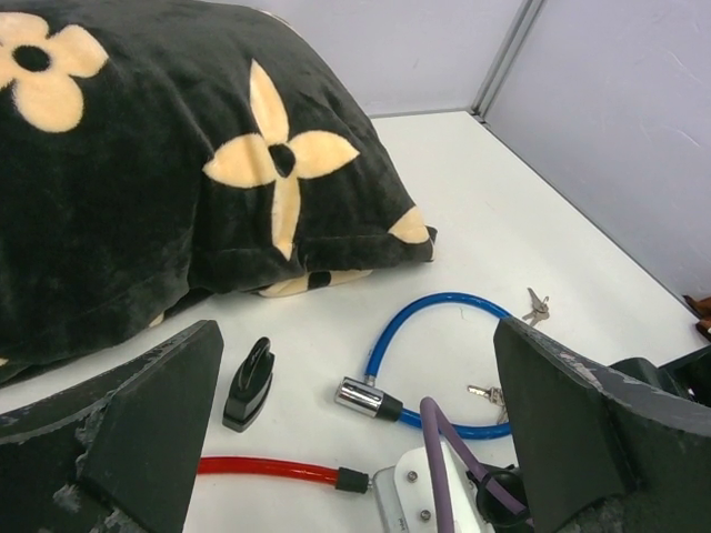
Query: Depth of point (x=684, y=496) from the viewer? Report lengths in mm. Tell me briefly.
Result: Somewhere near 61 millimeters.
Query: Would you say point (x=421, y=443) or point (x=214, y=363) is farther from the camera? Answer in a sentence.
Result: That's point (x=421, y=443).
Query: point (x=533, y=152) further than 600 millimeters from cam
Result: yes
